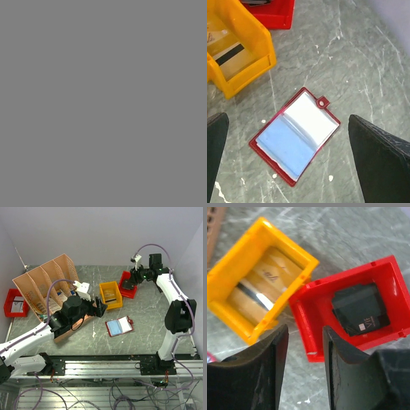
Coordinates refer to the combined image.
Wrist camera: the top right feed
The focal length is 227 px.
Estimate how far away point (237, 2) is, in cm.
39.6
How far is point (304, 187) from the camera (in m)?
0.39
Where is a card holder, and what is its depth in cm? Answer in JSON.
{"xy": [304, 123], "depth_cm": 41.7}
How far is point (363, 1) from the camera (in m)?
0.67
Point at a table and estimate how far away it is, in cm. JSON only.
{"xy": [365, 65], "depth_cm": 56.1}
